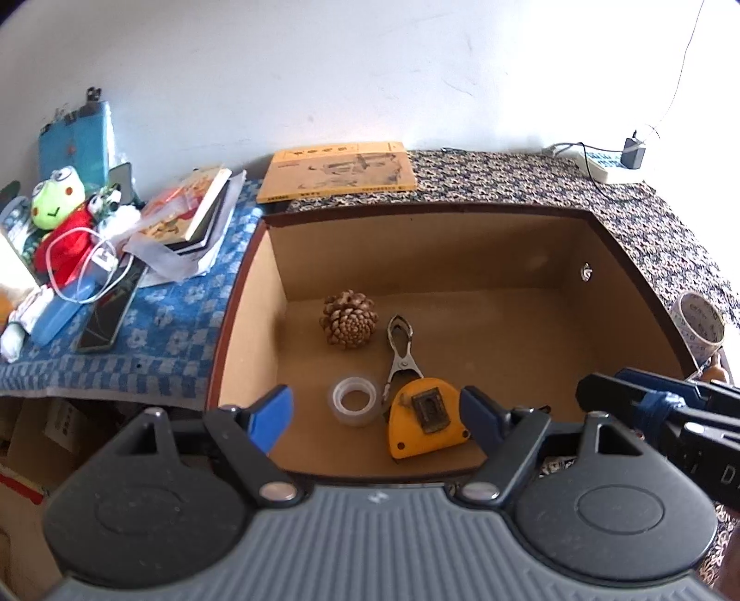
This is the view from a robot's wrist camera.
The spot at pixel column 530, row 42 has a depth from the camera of 46.1cm.
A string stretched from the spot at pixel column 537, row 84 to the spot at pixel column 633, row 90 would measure 26.1cm.
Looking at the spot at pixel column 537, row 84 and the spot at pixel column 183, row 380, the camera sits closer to the spot at pixel column 183, row 380.
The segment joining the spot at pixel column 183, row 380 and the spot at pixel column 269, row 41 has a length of 56.6cm.
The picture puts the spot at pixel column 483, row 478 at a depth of 6.4cm.
